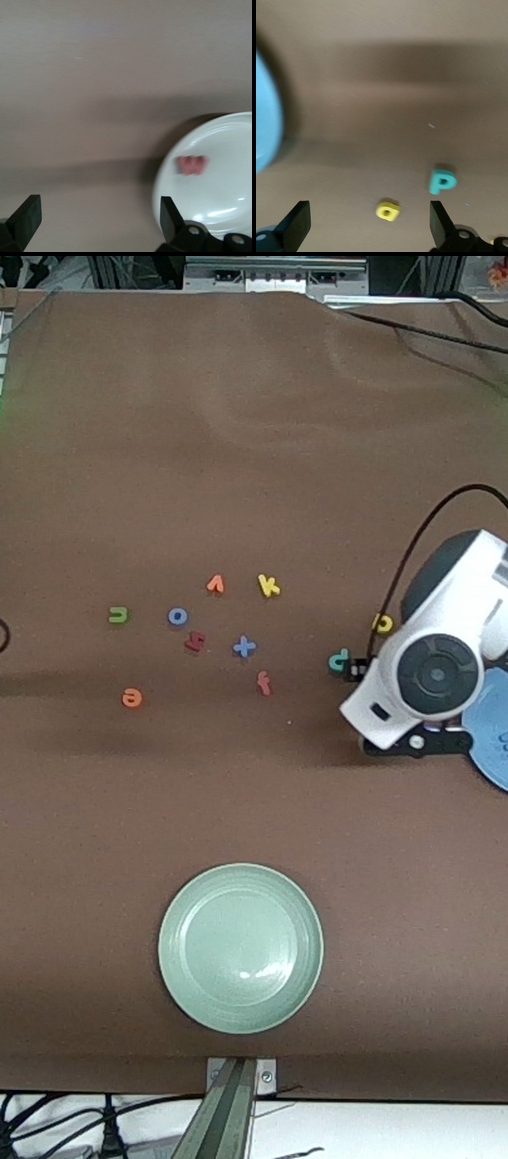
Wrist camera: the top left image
the beige plate at pixel (x=245, y=210) fingertip range:
22.8 cm.
